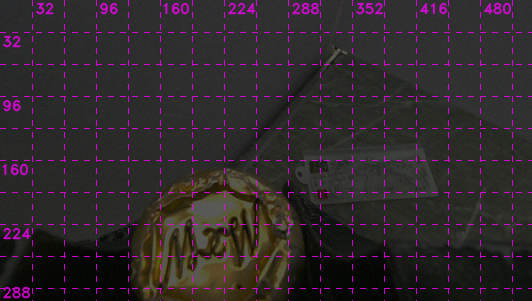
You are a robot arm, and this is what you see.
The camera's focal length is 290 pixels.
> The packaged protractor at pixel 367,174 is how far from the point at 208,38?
28.3 centimeters
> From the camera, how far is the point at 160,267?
6.0 centimeters
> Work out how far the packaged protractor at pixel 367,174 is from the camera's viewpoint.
40.7 centimeters
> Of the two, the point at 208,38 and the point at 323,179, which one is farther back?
the point at 323,179
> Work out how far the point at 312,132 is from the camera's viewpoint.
44.2 centimeters
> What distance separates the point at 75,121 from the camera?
16.8 centimeters
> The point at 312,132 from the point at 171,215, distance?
38.7 centimeters
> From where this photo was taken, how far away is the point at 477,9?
37.9 centimeters
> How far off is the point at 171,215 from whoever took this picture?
6.9 centimeters
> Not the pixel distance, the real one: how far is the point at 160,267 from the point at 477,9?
48.2 centimeters
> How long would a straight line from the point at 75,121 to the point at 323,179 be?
30.5 centimeters
